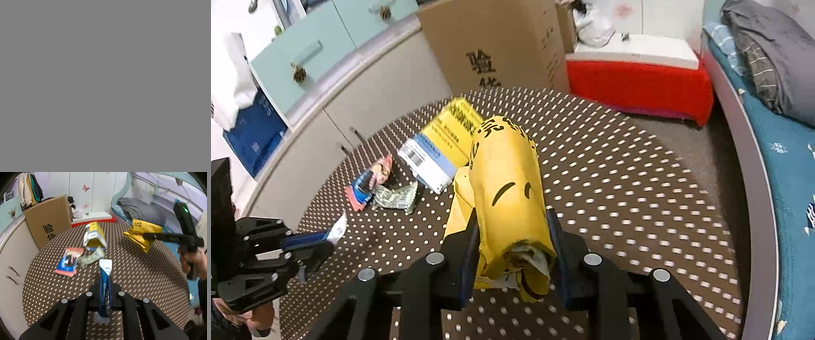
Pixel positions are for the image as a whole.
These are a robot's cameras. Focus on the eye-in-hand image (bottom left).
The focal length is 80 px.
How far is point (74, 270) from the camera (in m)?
0.177
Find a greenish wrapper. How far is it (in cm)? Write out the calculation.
Position in the image: (90, 258)
Endpoints: (79, 264), (103, 250)
Span in pixels = sqrt((103 - 79)^2 + (264 - 250)^2) = 28 px
True span: about 7.4 cm
Distance from the camera = focal length * true span / span in pixels = 80 * 7.4 / 28 = 21.1 cm
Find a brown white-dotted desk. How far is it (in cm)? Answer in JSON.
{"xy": [142, 275], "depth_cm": 18.9}
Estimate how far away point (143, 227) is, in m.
0.188
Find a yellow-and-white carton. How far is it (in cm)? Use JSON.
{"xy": [94, 236], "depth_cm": 20.1}
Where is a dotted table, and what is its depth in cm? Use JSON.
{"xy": [129, 268], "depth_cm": 20.0}
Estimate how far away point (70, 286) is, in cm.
15.9
